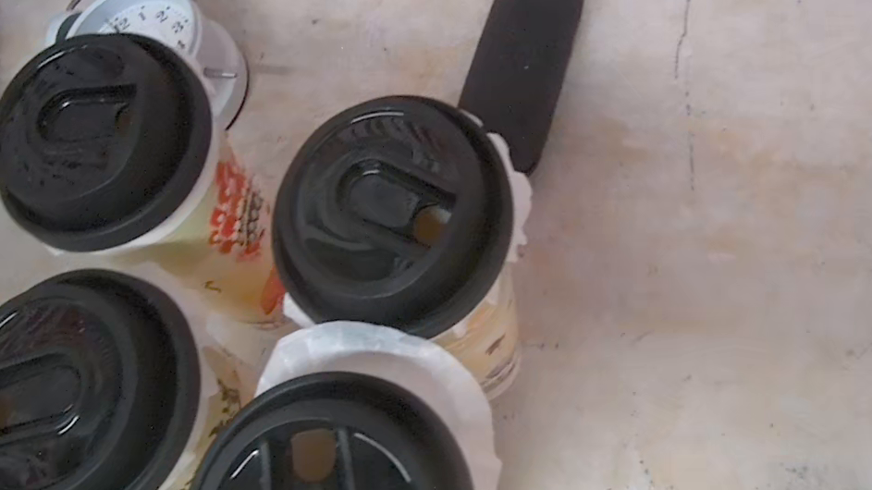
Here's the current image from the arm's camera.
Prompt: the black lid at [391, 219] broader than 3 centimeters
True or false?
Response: true

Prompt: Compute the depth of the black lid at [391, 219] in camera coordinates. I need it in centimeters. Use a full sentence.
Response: From the lens, the black lid at [391, 219] is about 21.5 centimeters away.

